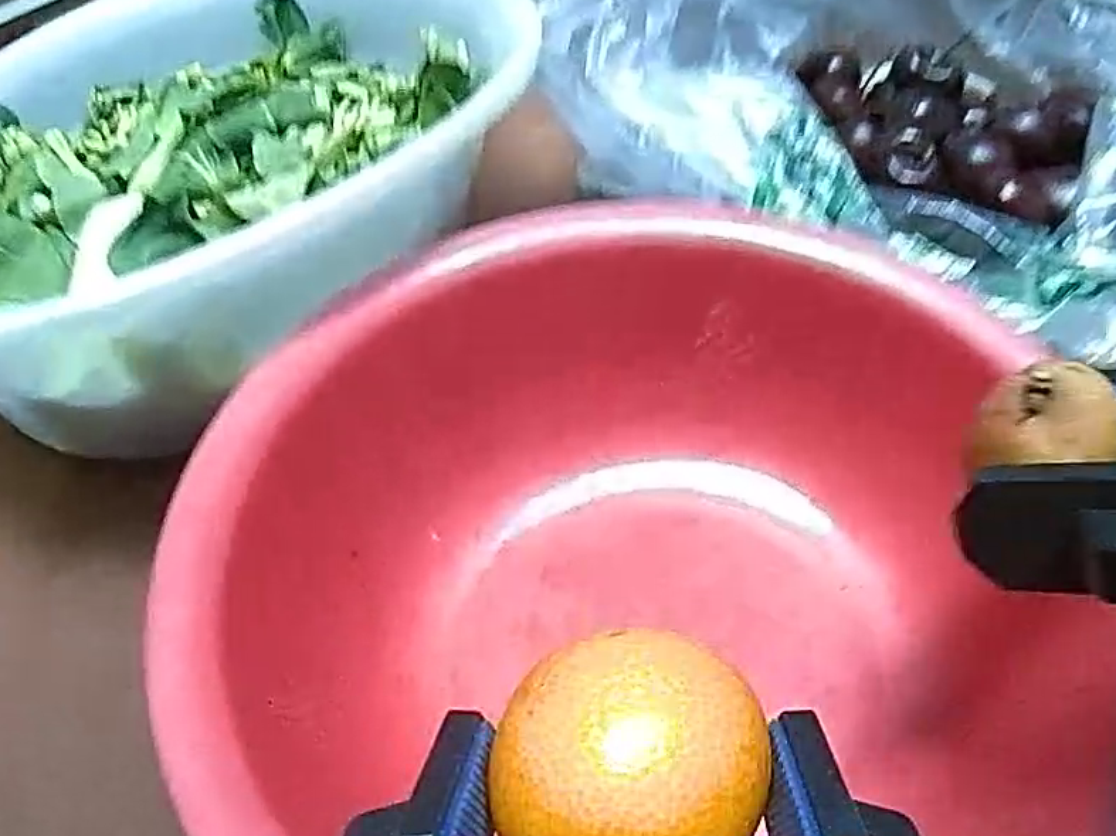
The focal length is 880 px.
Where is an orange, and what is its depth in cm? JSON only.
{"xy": [627, 761], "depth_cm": 9.9}
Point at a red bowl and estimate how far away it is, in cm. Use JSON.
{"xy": [698, 422], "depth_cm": 22.4}
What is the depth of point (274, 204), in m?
0.209
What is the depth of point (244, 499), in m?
0.156
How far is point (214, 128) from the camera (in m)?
0.222
